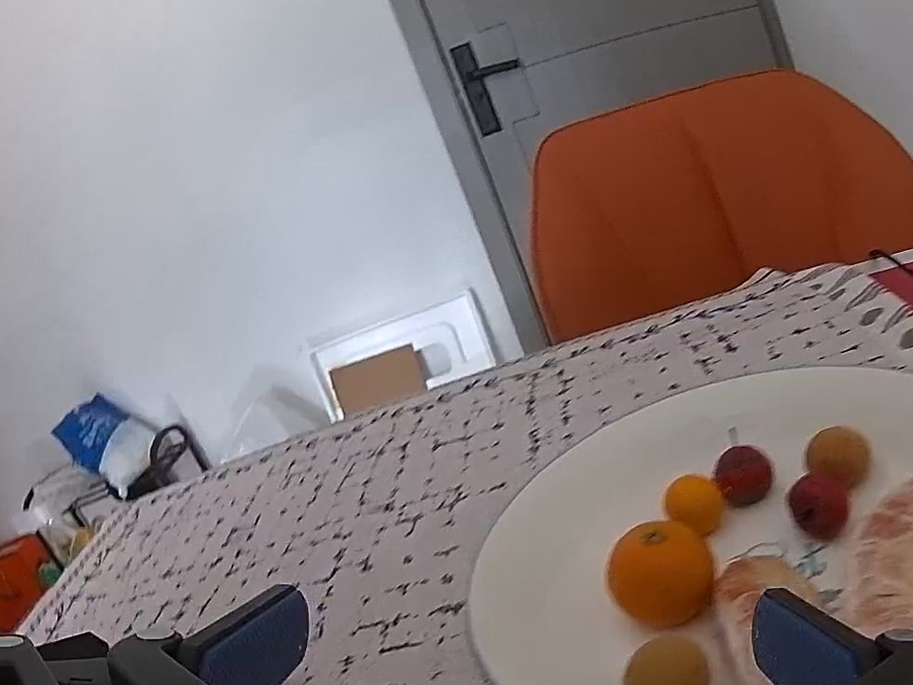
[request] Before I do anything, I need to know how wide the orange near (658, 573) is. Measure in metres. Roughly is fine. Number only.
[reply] 0.04
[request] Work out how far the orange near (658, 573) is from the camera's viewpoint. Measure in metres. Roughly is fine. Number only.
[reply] 0.22
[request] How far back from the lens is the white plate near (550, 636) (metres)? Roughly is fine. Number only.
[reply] 0.23
